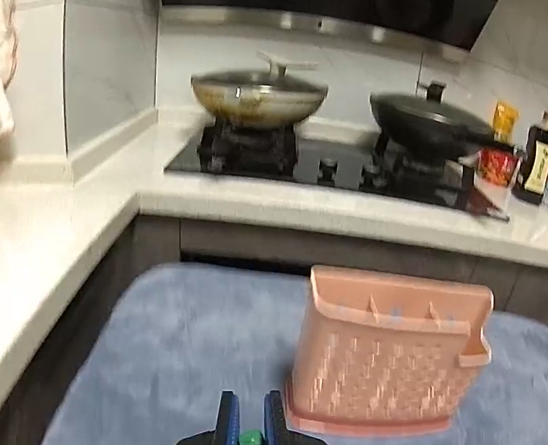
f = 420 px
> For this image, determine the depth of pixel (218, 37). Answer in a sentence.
It's about 115.3 centimeters away.
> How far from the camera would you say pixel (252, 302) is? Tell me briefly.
54.9 centimeters from the camera.
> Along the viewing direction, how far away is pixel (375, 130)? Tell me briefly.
Depth: 124.6 centimeters.
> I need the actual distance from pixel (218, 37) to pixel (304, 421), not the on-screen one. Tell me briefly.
About 110.1 centimeters, straight-line.
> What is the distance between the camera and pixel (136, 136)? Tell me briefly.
106.1 centimeters.
